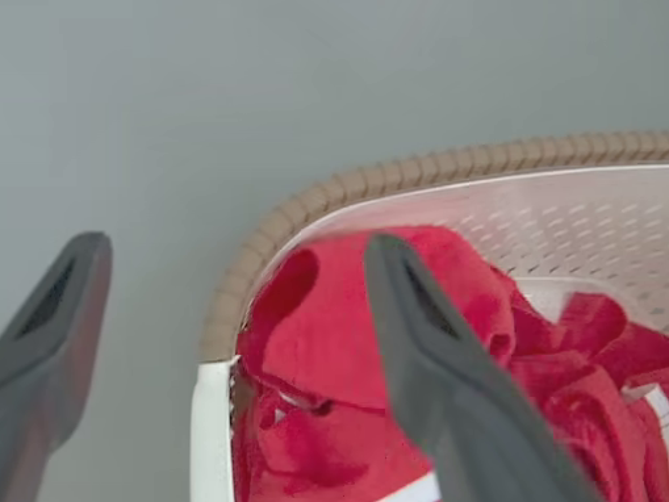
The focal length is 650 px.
Quick one: depth of pixel (567, 326)? -> 33.9 centimetres.
How far from pixel (364, 101) is pixel (577, 114)? -> 12.4 centimetres.
I want the one farther from the camera, pixel (448, 414) or pixel (364, 101). -> Pixel (364, 101).
Next, the distance between pixel (610, 11) and pixel (567, 326). -> 20.0 centimetres.
Compared with pixel (187, 229), is pixel (610, 11) closer to the camera? -> No.
Between pixel (122, 46) and pixel (577, 114), which is at greater depth? -> Pixel (577, 114).
What's the as-the-crow-flies distance from pixel (448, 414) to pixel (187, 229)? -> 24.8 centimetres.
